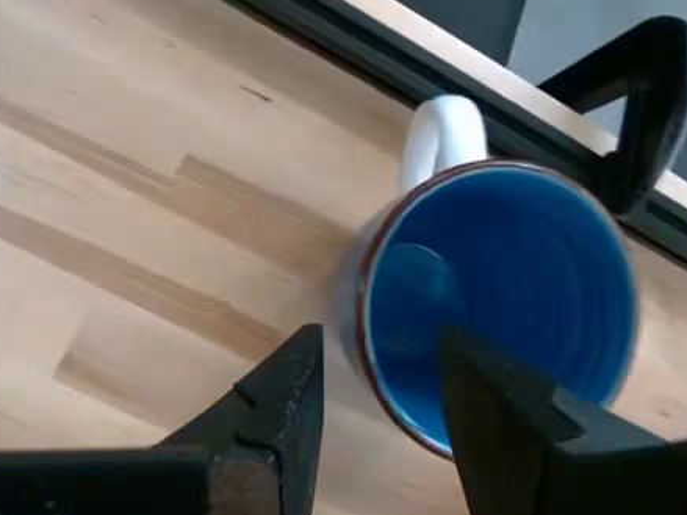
Query: What is the depth separation between the white handle near [442, 132] and the spot at [647, 11], the farther of the two?
Result: About 44 inches
Query: What is the depth separation between the spot at [631, 471] and the spot at [94, 193], the farther of the two?
Result: About 7 inches
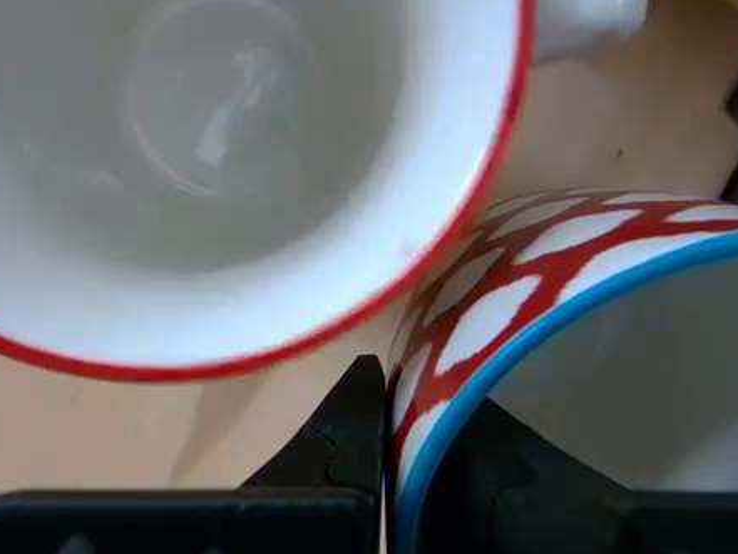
Query: What is the depth separation between the spot at [615, 531] and the red-patterned mug near [620, 352], the farther of the two?
Result: About 3 inches
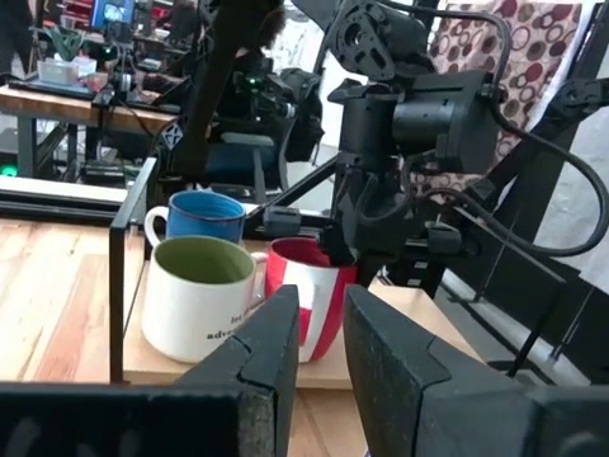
Query: What is the depth separation between the spot at [275, 364] and the spot at [1, 172], the farther of the two?
Result: About 69 inches
